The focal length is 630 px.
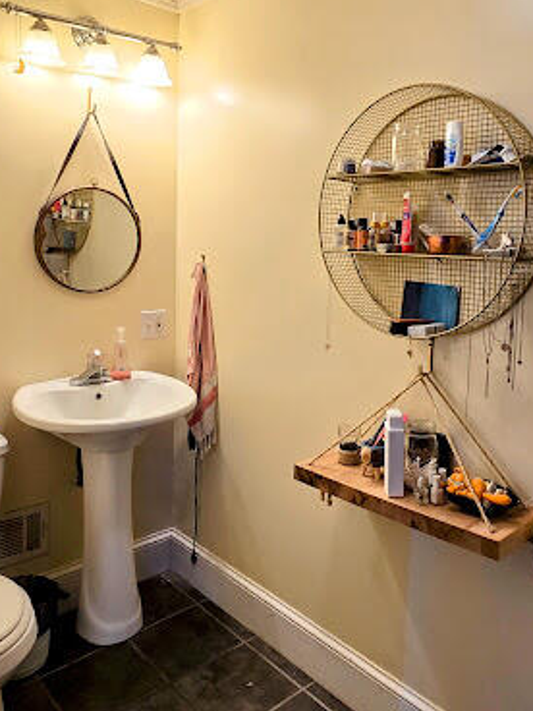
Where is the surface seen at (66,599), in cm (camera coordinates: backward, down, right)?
(-271, 96, -79)

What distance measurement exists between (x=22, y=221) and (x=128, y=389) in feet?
2.53

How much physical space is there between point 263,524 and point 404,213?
1373 millimetres

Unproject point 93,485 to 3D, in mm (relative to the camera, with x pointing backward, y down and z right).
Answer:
(-2478, 473, -640)

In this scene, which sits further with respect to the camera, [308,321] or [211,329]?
[211,329]

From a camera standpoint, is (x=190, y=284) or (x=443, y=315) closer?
(x=443, y=315)

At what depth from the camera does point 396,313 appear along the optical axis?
1883 millimetres

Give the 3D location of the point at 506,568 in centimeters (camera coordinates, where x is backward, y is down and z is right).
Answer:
(-172, 57, 66)

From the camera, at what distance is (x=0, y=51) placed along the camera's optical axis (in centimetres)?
223

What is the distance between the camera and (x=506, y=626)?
1749mm

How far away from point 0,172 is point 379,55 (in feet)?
4.68

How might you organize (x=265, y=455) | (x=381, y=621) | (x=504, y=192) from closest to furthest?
(x=504, y=192) → (x=381, y=621) → (x=265, y=455)

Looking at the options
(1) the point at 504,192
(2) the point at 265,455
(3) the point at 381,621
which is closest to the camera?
(1) the point at 504,192

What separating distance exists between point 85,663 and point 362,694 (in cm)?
100

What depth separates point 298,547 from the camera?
238 centimetres

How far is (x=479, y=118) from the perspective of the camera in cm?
159

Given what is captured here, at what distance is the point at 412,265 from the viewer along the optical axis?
1825 mm

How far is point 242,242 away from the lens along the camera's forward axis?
245 cm

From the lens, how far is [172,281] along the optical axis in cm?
286

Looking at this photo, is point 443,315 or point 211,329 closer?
point 443,315

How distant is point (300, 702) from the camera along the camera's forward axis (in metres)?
2.26

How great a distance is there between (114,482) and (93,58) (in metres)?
1.60

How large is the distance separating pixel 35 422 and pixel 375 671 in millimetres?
1377
